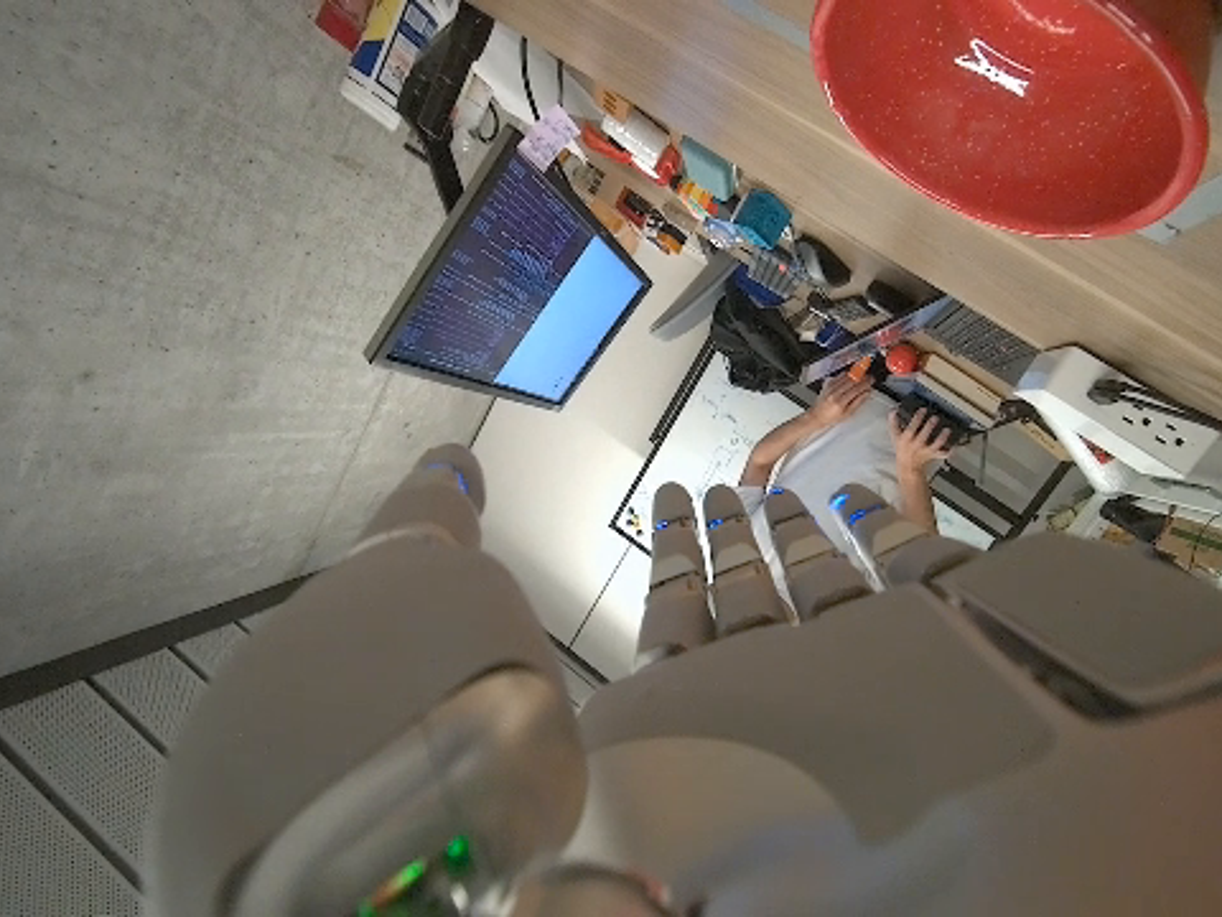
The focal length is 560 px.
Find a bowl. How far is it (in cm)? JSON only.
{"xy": [1019, 100], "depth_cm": 27.9}
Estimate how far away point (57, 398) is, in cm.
107.1
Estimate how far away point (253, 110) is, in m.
1.101
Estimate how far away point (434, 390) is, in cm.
219.4
